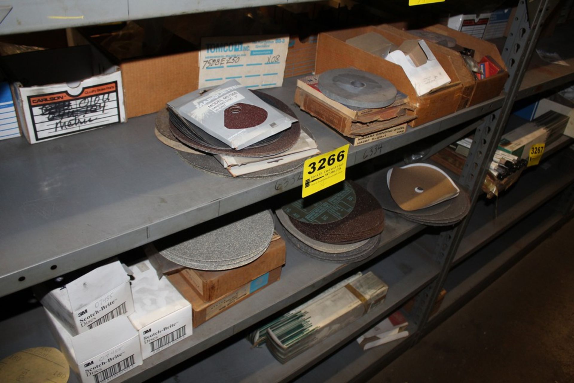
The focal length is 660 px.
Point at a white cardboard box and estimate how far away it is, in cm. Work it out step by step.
Position in the image: (158, 310)
Edge pixels: (143, 260), (167, 346)
Apparent span = √((167 - 143)² + (346 - 260)²) = 89 px
Real span ≈ 18.6 cm
Depth = focal length · real span / apparent span = 660 · 18.6 / 89 = 137.9 cm
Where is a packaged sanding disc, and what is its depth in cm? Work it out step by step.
Position in the image: (232, 114)
Edge pixels: (167, 103), (289, 127)
Apparent span = √((289 - 167)² + (127 - 103)²) = 124 px
Real span ≈ 24.2 cm
Depth = focal length · real span / apparent span = 660 · 24.2 / 124 = 128.8 cm
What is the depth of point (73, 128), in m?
1.30
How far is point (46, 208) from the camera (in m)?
1.14
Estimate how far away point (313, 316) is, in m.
1.88
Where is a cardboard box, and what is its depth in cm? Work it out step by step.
Position in the image: (386, 70)
Edge pixels: (318, 38), (457, 107)
Apparent span = √((457 - 318)² + (107 - 38)²) = 155 px
Real span ≈ 35.9 cm
Depth = focal length · real span / apparent span = 660 · 35.9 / 155 = 152.9 cm
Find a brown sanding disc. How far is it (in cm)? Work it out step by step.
Position in the image: (249, 151)
Edge pixels: (156, 123), (300, 131)
Apparent span = √((300 - 156)² + (131 - 123)²) = 144 px
Real span ≈ 27.8 cm
Depth = focal length · real span / apparent span = 660 · 27.8 / 144 = 127.4 cm
